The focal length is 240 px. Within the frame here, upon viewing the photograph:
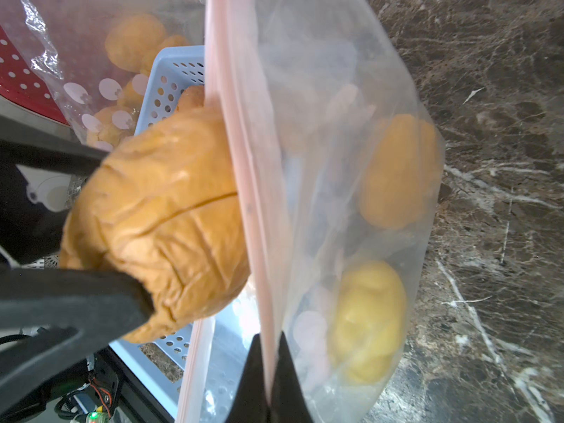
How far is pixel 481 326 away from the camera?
202 mm

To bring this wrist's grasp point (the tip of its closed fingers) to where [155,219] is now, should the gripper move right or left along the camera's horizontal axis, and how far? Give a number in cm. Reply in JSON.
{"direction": "left", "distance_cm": 2.5}

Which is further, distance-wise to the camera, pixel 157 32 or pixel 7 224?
pixel 157 32

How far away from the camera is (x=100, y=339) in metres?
0.059

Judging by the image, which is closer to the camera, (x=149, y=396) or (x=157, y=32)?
(x=157, y=32)

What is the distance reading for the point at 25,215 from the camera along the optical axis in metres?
0.095

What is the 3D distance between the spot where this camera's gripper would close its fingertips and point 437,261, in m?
0.188

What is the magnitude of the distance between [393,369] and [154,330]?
0.749 feet

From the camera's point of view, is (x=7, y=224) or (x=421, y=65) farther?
(x=421, y=65)

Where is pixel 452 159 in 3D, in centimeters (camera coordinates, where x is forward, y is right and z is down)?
(22.2, 15.2, -4.4)

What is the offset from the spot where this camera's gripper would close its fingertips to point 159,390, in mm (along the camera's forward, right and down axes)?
(136, -119, 117)

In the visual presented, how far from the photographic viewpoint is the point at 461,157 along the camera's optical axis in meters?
0.219

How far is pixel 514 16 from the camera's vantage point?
214 mm

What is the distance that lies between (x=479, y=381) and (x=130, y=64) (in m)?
0.478

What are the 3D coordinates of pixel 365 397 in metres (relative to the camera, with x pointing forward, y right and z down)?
(0.223, 0.076, 0.159)

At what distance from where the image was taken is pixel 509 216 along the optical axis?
0.202 meters

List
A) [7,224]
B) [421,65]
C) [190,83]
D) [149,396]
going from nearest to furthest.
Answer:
[7,224], [421,65], [190,83], [149,396]

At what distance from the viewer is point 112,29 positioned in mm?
279

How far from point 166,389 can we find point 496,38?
43.3 cm

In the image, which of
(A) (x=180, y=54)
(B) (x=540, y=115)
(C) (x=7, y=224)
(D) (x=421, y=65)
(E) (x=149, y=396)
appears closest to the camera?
(C) (x=7, y=224)

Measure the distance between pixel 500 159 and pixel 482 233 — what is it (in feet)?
0.195

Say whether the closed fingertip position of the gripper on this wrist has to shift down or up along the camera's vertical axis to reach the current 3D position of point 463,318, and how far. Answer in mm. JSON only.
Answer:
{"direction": "down", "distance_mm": 33}

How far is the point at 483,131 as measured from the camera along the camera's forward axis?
0.214m

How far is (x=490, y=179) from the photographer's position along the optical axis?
0.209 metres

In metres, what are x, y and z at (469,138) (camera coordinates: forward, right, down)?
(0.218, 0.164, -0.060)

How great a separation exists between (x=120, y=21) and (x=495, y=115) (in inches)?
16.42

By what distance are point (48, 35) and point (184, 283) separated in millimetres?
337
